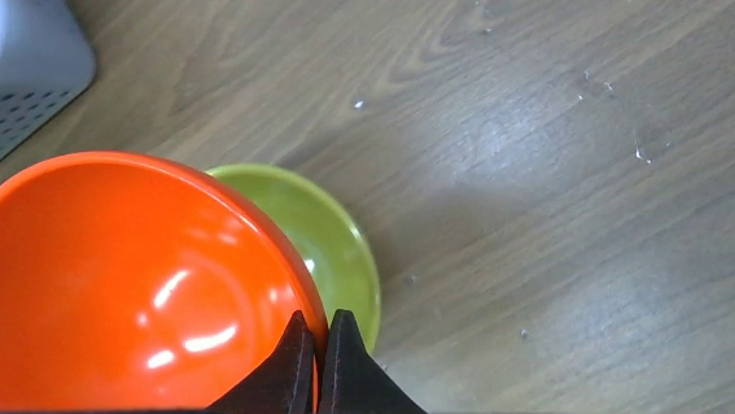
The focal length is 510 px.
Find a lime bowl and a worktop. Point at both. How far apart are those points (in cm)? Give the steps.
Lime bowl: at (341, 261), depth ≈ 24.4 cm
Worktop: at (551, 138), depth ≈ 22.9 cm
Difference in the image plane ≈ 11.0 cm
Depth difference = 24.4 - 22.9 = 1.5 cm
Total distance = sqrt(difference in the image plane^2 + depth difference^2) = sqrt(11.0^2 + 1.5^2) = 11.1 cm
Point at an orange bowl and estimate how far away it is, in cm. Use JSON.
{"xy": [123, 280], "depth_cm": 16.8}
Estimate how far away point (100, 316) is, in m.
0.17
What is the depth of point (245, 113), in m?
0.26
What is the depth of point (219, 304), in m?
0.17
